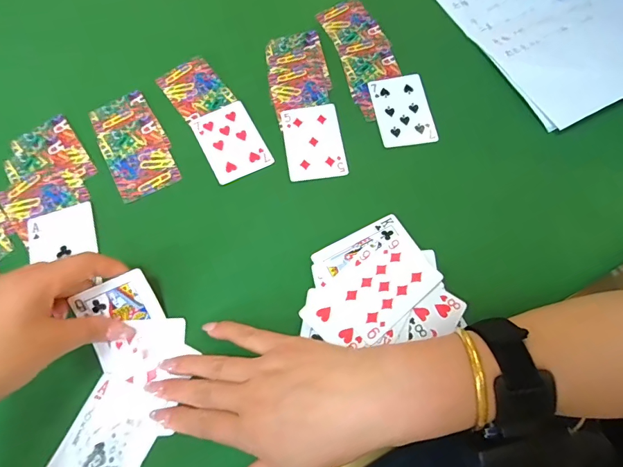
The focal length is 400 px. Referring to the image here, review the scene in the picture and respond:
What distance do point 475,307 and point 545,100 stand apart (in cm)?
23.8

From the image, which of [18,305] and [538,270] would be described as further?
[538,270]

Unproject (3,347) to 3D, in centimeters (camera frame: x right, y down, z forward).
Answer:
(-18.6, 6.9, 26.1)

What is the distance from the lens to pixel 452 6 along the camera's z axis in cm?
47.8

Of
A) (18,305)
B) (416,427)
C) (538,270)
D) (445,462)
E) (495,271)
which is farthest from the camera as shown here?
(495,271)

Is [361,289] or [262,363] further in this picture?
[361,289]

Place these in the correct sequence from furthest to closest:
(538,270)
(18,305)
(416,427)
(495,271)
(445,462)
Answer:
1. (495,271)
2. (538,270)
3. (445,462)
4. (18,305)
5. (416,427)

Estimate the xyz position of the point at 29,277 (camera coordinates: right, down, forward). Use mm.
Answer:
(-185, 29, 282)

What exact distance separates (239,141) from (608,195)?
35.7cm

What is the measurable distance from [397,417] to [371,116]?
0.30 m

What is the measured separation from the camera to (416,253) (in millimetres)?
349

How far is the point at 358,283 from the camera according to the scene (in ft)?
1.12

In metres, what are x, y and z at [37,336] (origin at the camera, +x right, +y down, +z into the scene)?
(-0.178, 0.068, 0.280)

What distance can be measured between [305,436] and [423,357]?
0.09 metres

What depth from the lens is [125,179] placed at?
407 mm

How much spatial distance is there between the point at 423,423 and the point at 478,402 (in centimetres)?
3.5

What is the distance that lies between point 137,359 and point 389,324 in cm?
20.5

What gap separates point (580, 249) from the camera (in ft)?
1.17

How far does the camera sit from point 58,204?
1.313ft

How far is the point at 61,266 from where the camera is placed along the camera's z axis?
298 mm

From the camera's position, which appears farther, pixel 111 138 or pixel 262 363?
pixel 111 138

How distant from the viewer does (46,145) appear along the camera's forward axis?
16.85 inches

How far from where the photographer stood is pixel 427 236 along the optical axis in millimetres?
495
